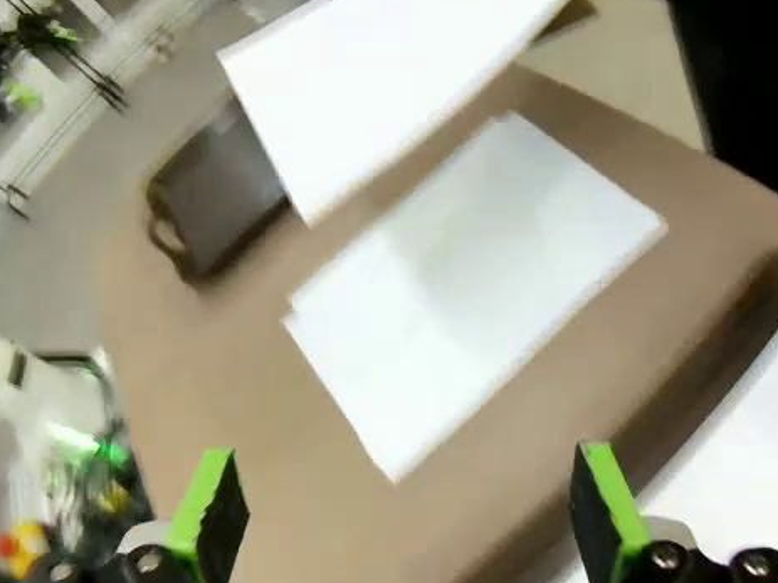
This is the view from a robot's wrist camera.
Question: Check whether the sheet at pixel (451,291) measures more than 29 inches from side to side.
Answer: No.

